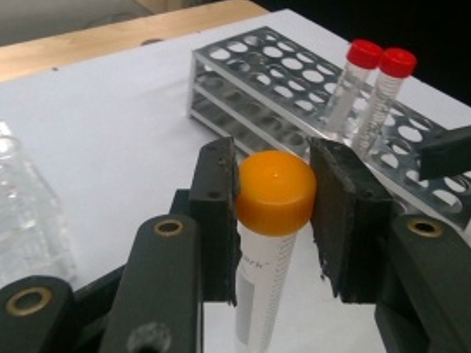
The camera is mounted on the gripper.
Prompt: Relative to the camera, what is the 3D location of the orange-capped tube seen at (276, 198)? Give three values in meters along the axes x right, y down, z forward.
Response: 0.011, 0.009, 0.097

